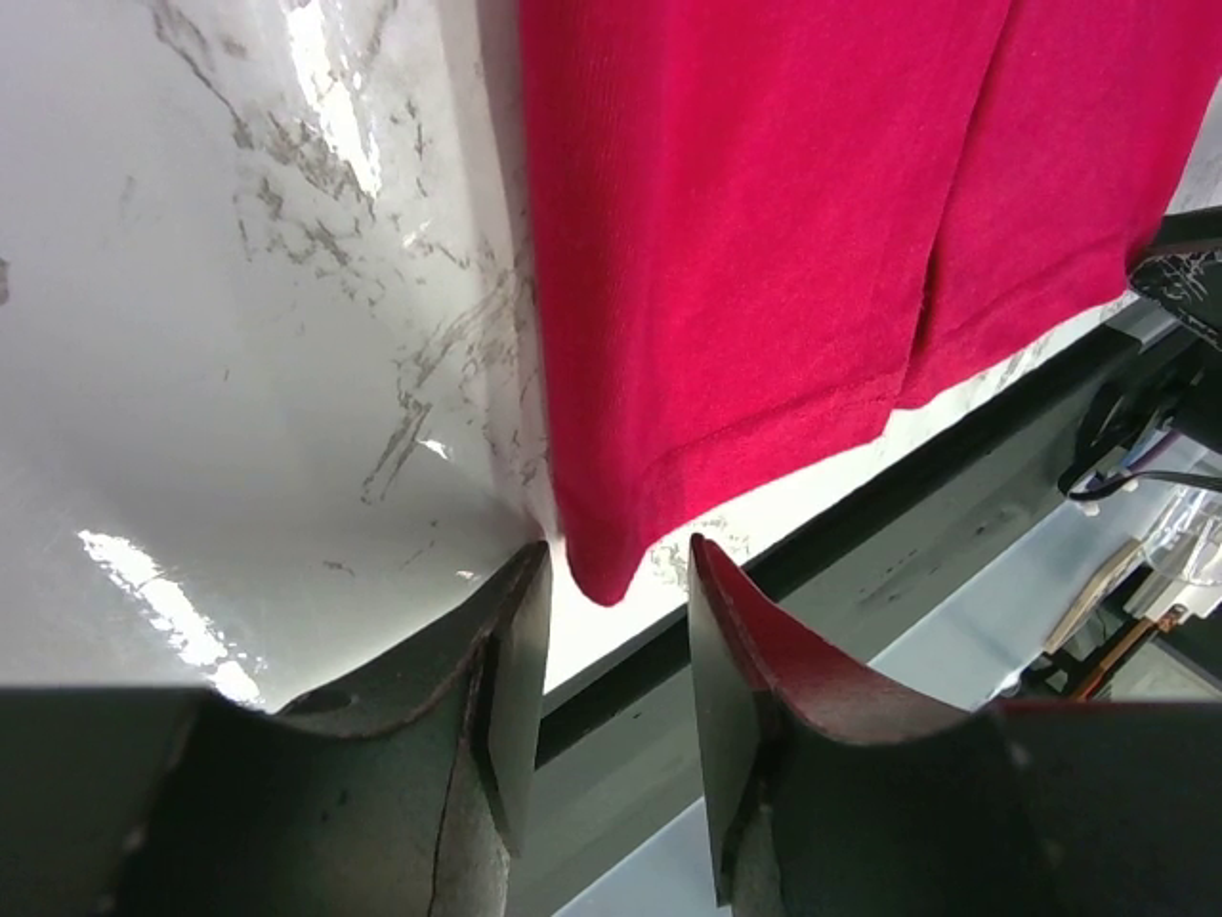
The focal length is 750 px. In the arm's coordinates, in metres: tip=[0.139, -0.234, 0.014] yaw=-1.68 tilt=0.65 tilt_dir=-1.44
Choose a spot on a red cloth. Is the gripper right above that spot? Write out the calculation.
Red cloth: pixel (745, 163)
Spot straight below the gripper: (613, 555)
Gap right in the picture: about 0.029 m
Gap up in the picture: about 0.071 m
Picture right, in the arm's axes = (cos(yaw), sin(yaw)) = (cos(-1.68), sin(-1.68)) = (-0.109, -0.994)
Picture up, in the arm's axes = (-sin(yaw), cos(yaw)) = (0.994, -0.109)
Move = gap right * picture right + gap up * picture up = 0.029 * (-0.109, -0.994) + 0.071 * (0.994, -0.109) = (0.067, -0.037) m
Goal = tip + move = (0.139, -0.234) + (0.067, -0.037) = (0.206, -0.271) m
Length of the move = sqrt(0.067^2 + (-0.037)^2) = 0.077 m
Lined up (within 0.02 m)? 0.077 >= 0.02, so no
